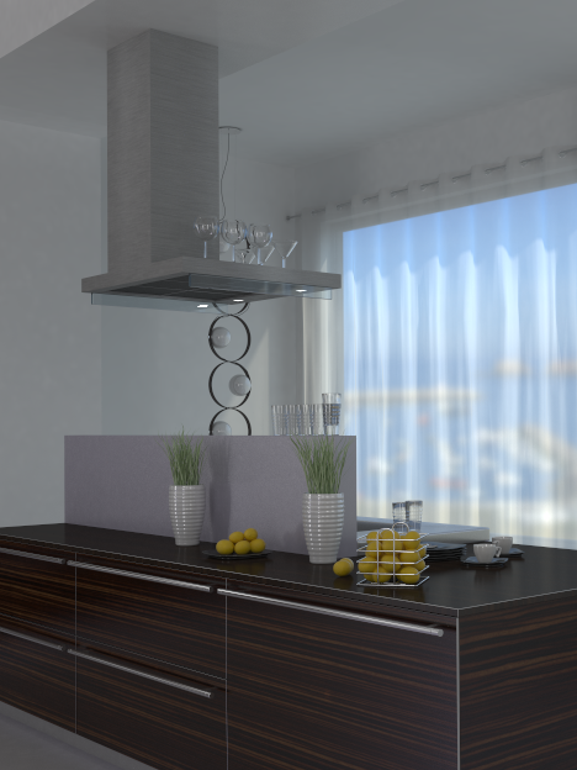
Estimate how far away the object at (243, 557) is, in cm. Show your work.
Endpoints: (203, 555), (273, 552)
Real size ≈ 26.0 cm
Size in the image = √((273 - 203)² + (555 - 552)²) = 70 px
Focal length ≈ 1090 px
Distance from the camera = focal length · real size / size in the image = 1090 · 26.0 / 70 = 404.9 cm
